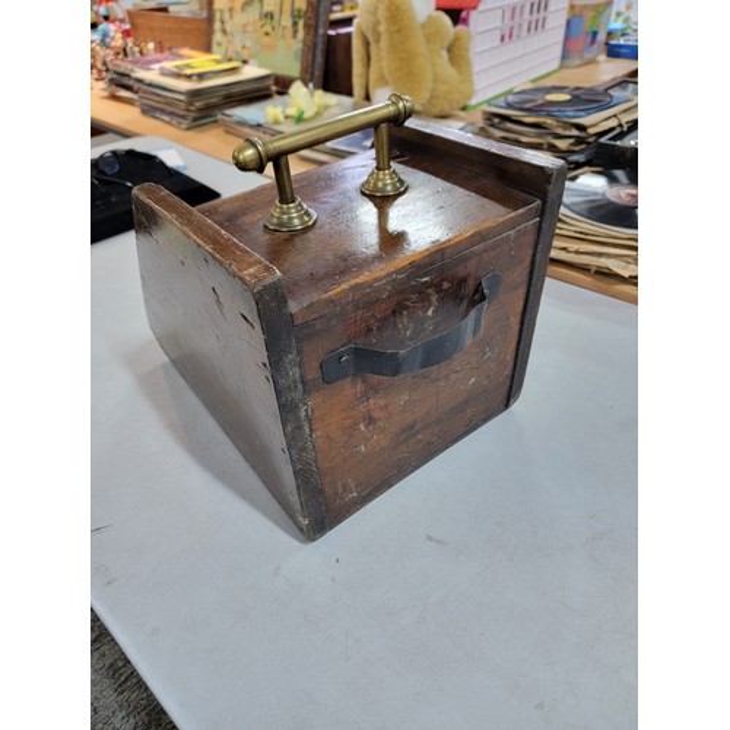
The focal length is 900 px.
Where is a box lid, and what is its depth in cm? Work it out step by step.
Position in the image: (370, 228)
Opposite edges: (244, 246), (536, 202)
Span in pixels = √((536 − 244)² + (246 − 202)²) = 295 px
Real span ≈ 28.5 cm
Distance = focal length × real span ÷ span in pixels = 900 × 28.5 ÷ 295 = 86.9 cm
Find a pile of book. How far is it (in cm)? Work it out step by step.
Position in the image: (189, 85)
Opposite edges: (107, 83), (272, 86)
Span in pixels = √((272 − 107)² + (86 − 83)²) = 165 px
Real span ≈ 30.8 cm
Distance = focal length × real span ÷ span in pixels = 900 × 30.8 ÷ 165 = 168.0 cm
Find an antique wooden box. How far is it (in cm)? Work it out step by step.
Position in the image: (354, 310)
Opposite edges: (193, 389), (558, 205)
Span in pixels = √((558 − 193)² + (389 − 205)²) = 409 px
Real span ≈ 39.7 cm
Distance = focal length × real span ÷ span in pixels = 900 × 39.7 ÷ 409 = 87.4 cm
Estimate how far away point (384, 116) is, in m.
0.879
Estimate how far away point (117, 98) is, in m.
1.955
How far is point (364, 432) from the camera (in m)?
0.882
